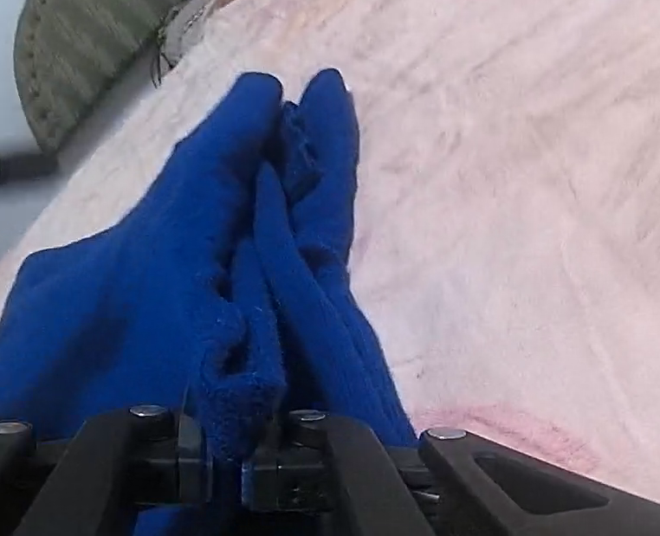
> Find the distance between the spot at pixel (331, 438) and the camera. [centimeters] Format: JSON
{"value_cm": 9.5}
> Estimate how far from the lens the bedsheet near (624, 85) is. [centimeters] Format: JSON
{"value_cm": 16.1}
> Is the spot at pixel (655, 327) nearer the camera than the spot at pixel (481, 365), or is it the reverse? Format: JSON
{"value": "spot at pixel (655, 327)"}
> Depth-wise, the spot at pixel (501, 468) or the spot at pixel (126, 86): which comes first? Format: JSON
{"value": "spot at pixel (501, 468)"}
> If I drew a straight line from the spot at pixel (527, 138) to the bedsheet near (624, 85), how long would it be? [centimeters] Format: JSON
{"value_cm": 3.4}
